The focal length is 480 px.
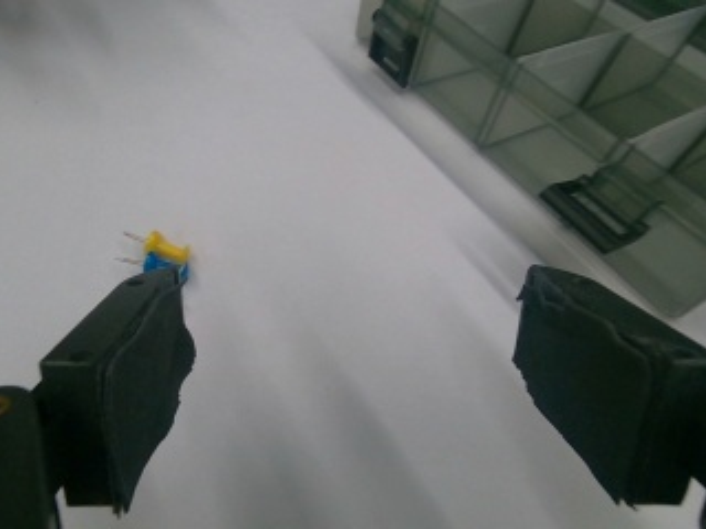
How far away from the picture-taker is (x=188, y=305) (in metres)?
0.145

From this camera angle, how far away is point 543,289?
89mm

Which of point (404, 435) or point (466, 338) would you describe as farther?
point (466, 338)

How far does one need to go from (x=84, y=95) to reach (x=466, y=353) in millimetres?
187

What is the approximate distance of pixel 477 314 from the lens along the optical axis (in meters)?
0.161

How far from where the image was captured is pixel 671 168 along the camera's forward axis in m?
0.209

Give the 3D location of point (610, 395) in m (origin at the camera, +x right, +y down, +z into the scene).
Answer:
(0.038, 0.019, 0.074)

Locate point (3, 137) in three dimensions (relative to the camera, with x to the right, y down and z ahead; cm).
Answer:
(-13.8, -5.0, 17.5)

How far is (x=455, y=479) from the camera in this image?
0.128 meters

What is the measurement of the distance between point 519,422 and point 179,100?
182 mm

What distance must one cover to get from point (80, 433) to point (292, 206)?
12.6 cm

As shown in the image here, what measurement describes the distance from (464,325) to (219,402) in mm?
80

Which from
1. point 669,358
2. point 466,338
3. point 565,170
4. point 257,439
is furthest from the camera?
point 565,170

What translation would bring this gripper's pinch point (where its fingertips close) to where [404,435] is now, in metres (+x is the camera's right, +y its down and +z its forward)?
(0.016, 0.038, 0.021)

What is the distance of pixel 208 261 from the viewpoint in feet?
0.513

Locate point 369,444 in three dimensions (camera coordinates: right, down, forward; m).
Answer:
(0.004, 0.049, 0.130)

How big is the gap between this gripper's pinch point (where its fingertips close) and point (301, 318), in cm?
4.0

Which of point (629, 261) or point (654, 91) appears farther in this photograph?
point (654, 91)

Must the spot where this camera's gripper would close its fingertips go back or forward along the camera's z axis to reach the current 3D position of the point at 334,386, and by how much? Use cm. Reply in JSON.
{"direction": "forward", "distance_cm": 2.5}

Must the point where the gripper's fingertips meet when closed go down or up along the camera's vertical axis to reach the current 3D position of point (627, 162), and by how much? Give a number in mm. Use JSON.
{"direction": "up", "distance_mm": 40}

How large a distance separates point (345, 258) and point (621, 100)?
0.481ft

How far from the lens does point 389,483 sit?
125mm

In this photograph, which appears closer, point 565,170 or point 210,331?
point 210,331

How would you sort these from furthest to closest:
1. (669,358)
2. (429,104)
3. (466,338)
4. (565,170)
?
(429,104) > (565,170) > (466,338) > (669,358)

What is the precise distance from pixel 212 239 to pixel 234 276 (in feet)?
0.058

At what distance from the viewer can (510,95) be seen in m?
0.182

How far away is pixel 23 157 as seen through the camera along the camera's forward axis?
0.171m
